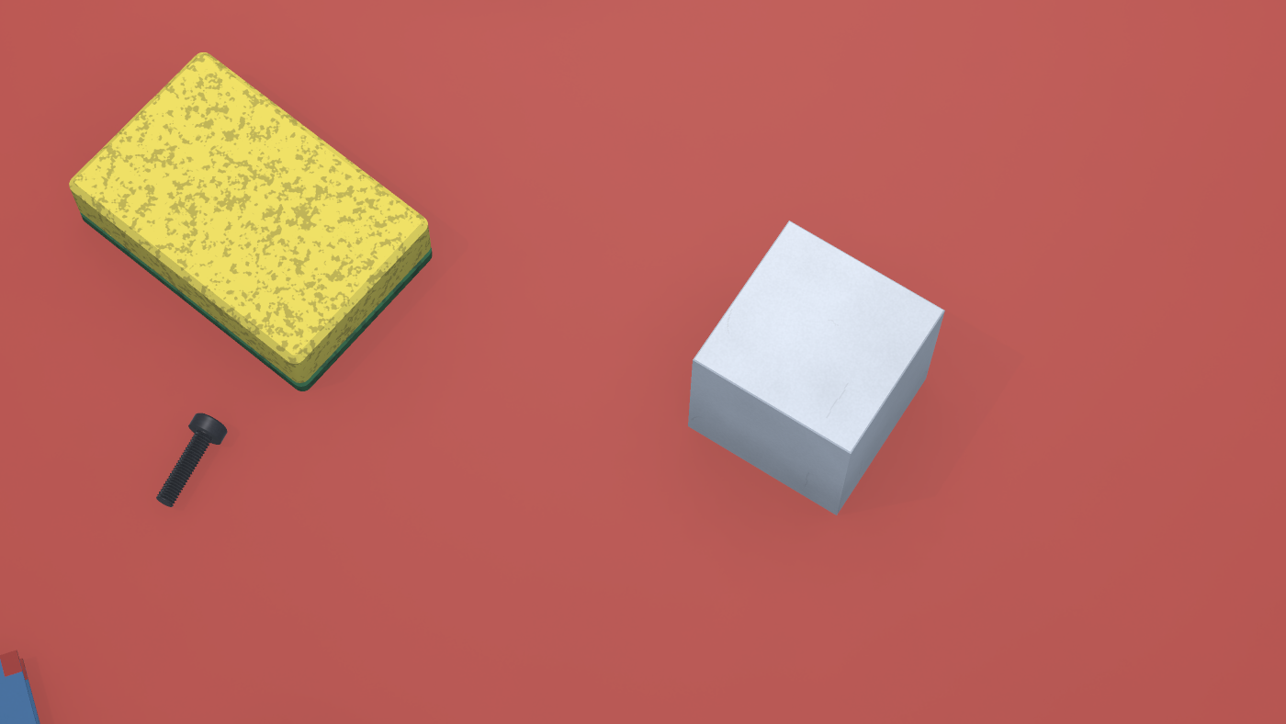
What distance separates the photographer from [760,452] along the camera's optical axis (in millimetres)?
831

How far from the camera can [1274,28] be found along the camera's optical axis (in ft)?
2.976

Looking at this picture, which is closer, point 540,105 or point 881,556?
point 881,556

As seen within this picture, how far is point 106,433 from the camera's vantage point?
2.779ft

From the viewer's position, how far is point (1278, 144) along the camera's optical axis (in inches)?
35.05

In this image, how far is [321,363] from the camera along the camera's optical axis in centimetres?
84.7

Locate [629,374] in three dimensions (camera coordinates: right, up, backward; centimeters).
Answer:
(-0.4, -0.4, -85.6)

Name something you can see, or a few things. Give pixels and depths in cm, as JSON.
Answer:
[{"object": "sponge", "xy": [253, 220], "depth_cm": 84.8}, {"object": "block", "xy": [812, 367], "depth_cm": 79.9}]

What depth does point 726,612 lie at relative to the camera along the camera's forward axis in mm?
827

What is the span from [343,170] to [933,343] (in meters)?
0.193

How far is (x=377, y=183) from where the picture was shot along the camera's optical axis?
2.803 feet

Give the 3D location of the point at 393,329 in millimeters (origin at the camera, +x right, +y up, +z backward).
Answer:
(-79, 10, -862)

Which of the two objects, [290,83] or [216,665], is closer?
[216,665]

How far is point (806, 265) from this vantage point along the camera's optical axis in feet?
2.663

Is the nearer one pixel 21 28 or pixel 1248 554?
pixel 1248 554

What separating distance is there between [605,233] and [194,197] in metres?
0.131

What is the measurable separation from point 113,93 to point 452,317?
139 millimetres

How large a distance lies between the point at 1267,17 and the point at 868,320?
8.01 inches
